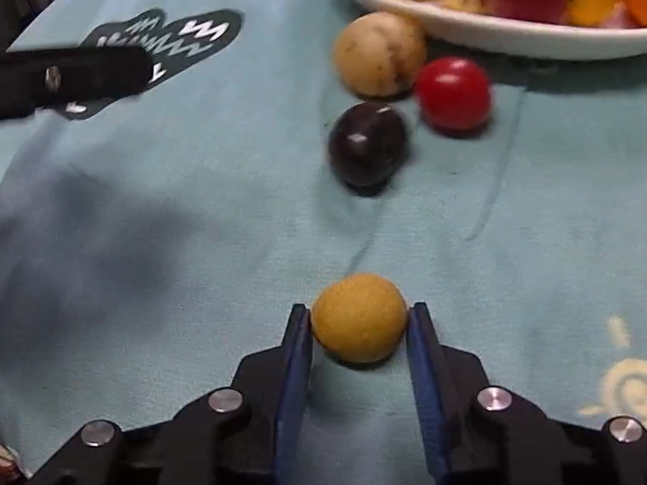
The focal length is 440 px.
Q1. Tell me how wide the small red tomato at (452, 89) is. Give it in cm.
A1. 3.0 cm

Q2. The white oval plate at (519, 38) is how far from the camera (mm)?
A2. 168 mm

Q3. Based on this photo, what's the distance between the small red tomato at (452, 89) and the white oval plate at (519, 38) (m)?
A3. 0.042 m

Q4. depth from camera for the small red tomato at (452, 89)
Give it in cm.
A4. 16.3 cm

